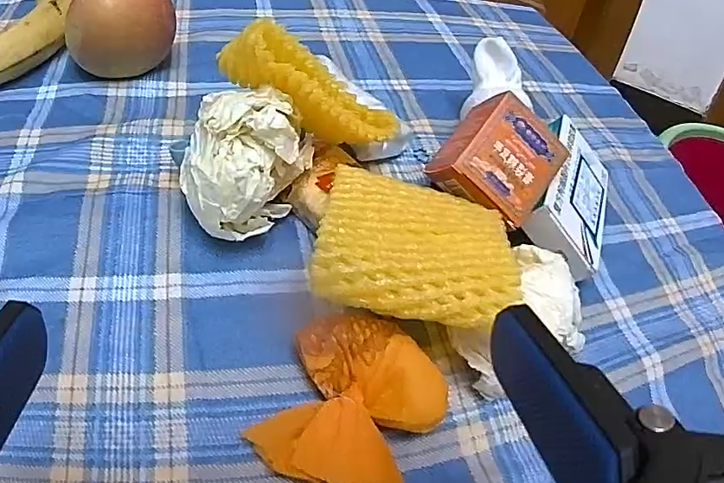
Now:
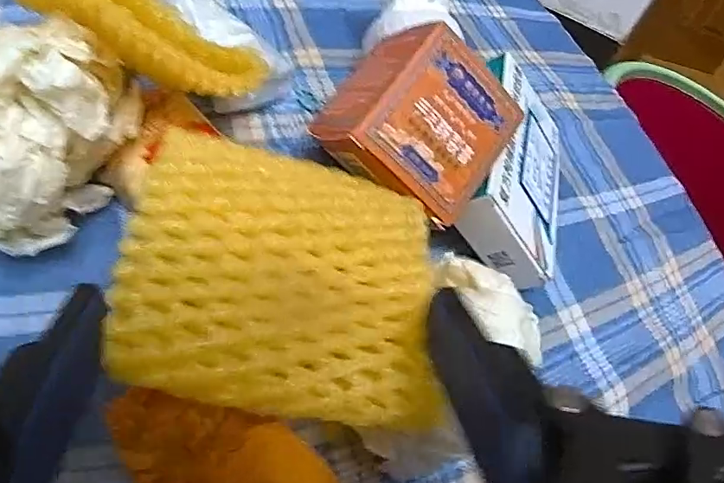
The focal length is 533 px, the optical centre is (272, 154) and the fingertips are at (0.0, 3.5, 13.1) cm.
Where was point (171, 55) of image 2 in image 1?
[342, 113]
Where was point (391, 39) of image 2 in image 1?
[478, 106]
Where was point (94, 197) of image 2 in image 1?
[279, 210]
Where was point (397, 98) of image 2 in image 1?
[481, 141]
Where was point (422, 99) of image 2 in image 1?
[498, 142]
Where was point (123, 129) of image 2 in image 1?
[304, 162]
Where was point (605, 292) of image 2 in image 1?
[646, 291]
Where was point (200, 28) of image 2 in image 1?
[356, 97]
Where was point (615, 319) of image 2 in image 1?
[653, 310]
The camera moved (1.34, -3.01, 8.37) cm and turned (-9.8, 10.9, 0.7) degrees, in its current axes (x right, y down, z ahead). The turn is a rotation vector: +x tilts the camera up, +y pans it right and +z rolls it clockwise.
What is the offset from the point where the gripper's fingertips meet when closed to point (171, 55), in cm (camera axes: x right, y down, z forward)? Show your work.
In image 1: (342, 113)
Lens distortion: small
Corrected for the turn = (342, 113) rotated by (9.8, -10.9, -0.7) degrees = (239, 19)
Shift in x = 239 - 171 = 68 px
Pixels from centre = 239 - 272 = -33 px
Depth = (focal length * move right - pixels from centre * move ahead) / shift = (533 * 1.34 - (-33) * 8.37) / 68 = (714.22 - (-276.21)) / 68 = 990.43 / 68 = 14.6 cm
Right of the camera = (x - centre x) * depth / focal length = (171 - 272) * 14.6 / 533 = -2.8 cm
Down from the camera = (y - centre y) * depth / focal length = (55 - 154) * 14.6 / 533 = -2.7 cm
From the fingertips = (right, down, depth) - fingertips = (-2.8, -2.7, 14.6) - (0.0, 3.5, 13.1) = (-2.8, -6.2, 1.5) cm
If I closed now, would that point be between the fingertips? no
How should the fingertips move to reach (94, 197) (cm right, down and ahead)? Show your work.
In image 1: (279, 210)
Lens distortion: too large to triangulate
Estimated depth: about 16.3 cm
Right of the camera: about -5.7 cm
Down from the camera: about 1.4 cm
From the fingertips = (right, down, depth) - fingertips = (-5.7, 1.4, 16.3) - (0.0, 3.5, 13.1) = (-5.7, -2.1, 3.2) cm
If I closed now, would that point be between the fingertips? no
